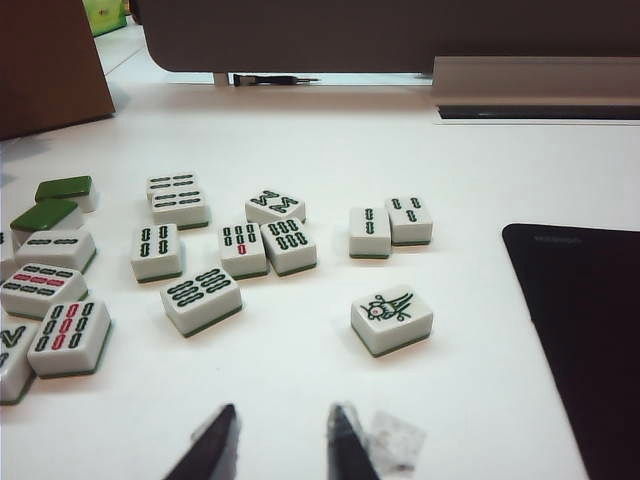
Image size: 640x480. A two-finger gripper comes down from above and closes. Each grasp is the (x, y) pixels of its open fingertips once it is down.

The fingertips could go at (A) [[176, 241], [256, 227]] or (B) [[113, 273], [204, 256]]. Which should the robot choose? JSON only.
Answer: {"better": "B", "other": "finger_hits_object"}

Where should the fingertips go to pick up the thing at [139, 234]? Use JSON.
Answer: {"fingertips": [[121, 264], [197, 251]]}

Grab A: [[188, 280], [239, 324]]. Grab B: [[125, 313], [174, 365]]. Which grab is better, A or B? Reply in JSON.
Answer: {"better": "A", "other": "misses"}

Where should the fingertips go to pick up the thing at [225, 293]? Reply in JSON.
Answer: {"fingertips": [[154, 303], [197, 340]]}

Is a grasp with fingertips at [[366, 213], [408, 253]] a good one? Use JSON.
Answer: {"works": true}

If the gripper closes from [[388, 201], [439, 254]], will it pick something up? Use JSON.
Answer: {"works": true}

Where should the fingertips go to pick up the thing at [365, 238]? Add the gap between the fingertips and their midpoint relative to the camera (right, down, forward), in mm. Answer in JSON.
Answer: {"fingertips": [[338, 227], [435, 224]], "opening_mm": 83, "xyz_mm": [50, -13, 389]}

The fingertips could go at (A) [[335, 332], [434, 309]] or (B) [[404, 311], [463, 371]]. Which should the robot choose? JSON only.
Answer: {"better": "A", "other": "finger_hits_object"}

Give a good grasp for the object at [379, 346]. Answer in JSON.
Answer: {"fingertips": [[338, 354], [441, 305]]}

